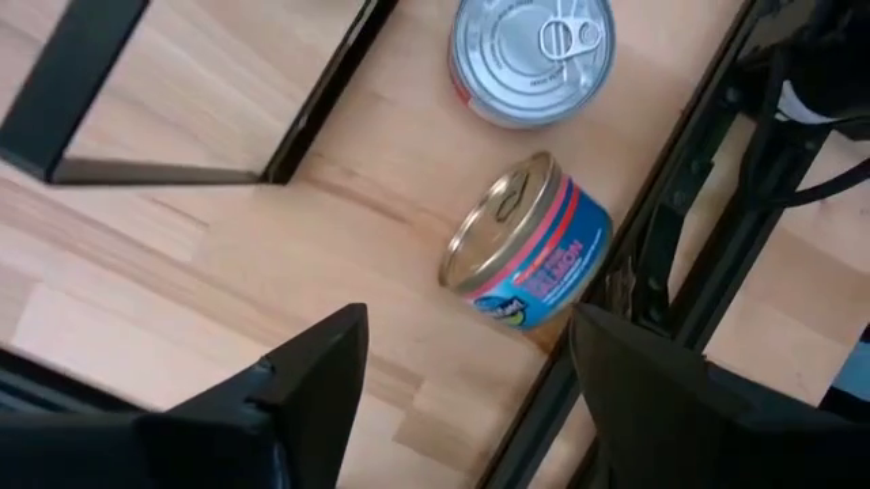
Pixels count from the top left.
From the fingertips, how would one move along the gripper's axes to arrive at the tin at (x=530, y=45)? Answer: right 1.5 in, up 2.8 in, forward 6.2 in
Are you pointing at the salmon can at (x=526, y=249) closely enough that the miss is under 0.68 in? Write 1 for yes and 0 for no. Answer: 0
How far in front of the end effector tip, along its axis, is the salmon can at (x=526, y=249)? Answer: ~3.5 in
